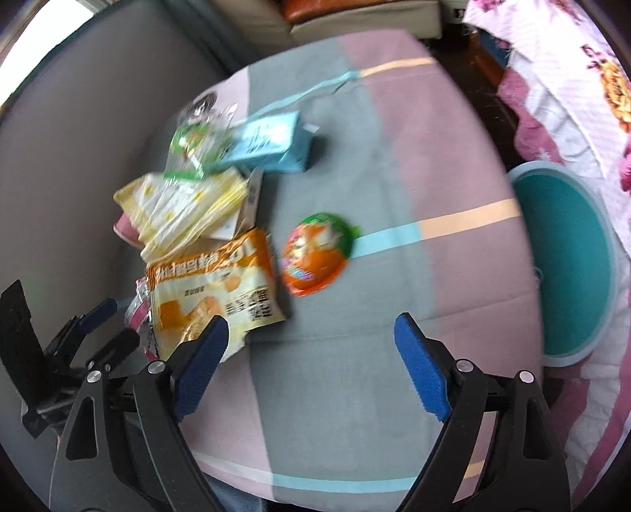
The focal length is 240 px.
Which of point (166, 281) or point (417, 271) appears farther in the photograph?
point (166, 281)

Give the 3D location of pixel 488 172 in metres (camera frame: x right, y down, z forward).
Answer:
(0.150, -0.069, 0.157)

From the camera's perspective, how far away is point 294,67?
0.916 ft

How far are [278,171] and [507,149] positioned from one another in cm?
85.0

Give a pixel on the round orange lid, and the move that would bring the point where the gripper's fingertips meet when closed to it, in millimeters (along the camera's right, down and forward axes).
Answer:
(316, 256), offset (2, -35, 49)

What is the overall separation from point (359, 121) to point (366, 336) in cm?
19.8

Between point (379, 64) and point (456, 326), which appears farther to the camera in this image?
point (379, 64)

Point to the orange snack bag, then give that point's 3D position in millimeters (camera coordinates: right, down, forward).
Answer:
(213, 292), at (-84, 32, 194)

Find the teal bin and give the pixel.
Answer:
(568, 268)

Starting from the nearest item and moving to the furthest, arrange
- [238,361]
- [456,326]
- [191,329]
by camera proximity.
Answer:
[456,326], [191,329], [238,361]

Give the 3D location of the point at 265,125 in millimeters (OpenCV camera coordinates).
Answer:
(-45, -126, 212)

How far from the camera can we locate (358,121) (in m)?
0.21

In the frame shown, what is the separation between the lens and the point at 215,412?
7.85 inches

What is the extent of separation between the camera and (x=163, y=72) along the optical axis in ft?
1.77

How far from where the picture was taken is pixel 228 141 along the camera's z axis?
22.8cm

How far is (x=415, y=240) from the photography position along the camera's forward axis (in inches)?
6.74

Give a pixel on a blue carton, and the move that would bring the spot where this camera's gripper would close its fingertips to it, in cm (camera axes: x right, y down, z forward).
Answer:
(268,146), offset (-4.0, -13.5, 7.4)

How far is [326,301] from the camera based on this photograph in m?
0.19

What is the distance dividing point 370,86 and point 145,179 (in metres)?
0.29

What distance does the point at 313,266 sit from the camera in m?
0.18

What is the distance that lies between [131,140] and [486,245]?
75.2 centimetres
